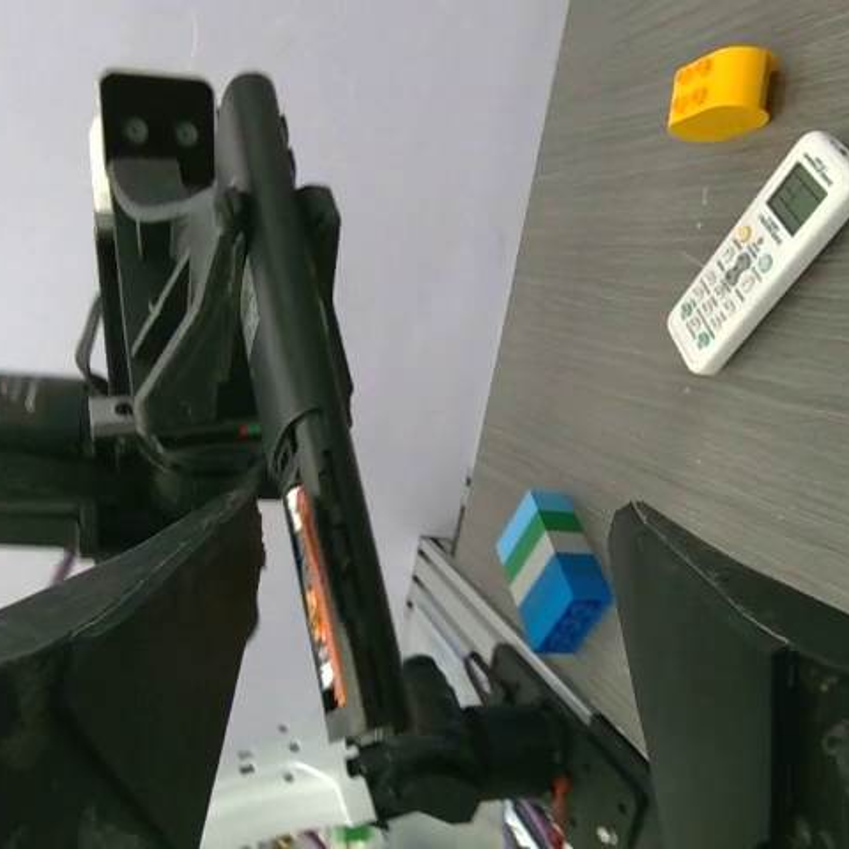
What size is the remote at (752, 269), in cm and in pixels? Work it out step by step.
True size ≈ 13.2 cm
Edge pixels: (683, 360), (847, 149)
Size in pixels = √((847 - 683)² + (360 - 149)²) = 267 px
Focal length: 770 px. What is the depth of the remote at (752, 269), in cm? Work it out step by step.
Distance from the camera = focal length · true size / size in pixels = 770 · 13.2 / 267 = 38.1 cm
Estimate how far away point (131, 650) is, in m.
0.09
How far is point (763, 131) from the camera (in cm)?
42.5
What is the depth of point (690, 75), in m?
0.43
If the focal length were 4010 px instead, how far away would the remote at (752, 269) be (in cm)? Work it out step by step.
Distance from the camera = focal length · true size / size in pixels = 4010 · 13.2 / 267 = 198.2 cm
